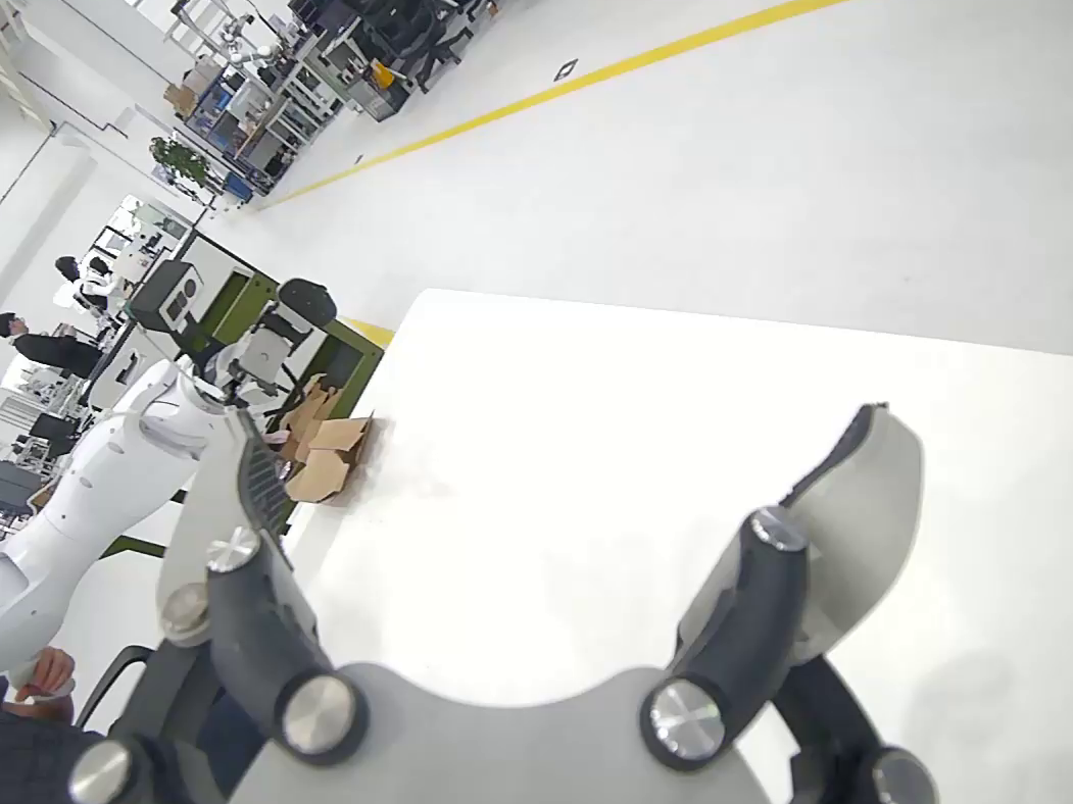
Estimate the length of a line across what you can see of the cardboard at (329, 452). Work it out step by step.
True size ≈ 13.0 cm
Opposite edges: (310, 501), (342, 419)
Apparent size = √((342 - 310)² + (501 - 419)²) = 88 px
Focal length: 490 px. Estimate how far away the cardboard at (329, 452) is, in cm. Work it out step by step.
Depth = focal length × true size / apparent size = 490 × 13.0 / 88 = 72.4 cm
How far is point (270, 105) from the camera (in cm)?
485.4
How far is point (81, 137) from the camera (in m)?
5.09
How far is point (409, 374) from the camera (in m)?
0.75
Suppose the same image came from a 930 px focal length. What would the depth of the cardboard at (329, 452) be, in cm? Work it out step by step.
Depth = focal length × true size / apparent size = 930 × 13.0 / 88 = 137.4 cm
